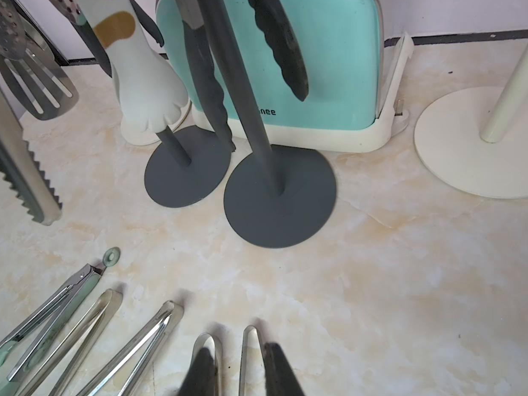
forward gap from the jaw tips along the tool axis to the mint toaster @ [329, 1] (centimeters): 20.2
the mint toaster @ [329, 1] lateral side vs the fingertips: right
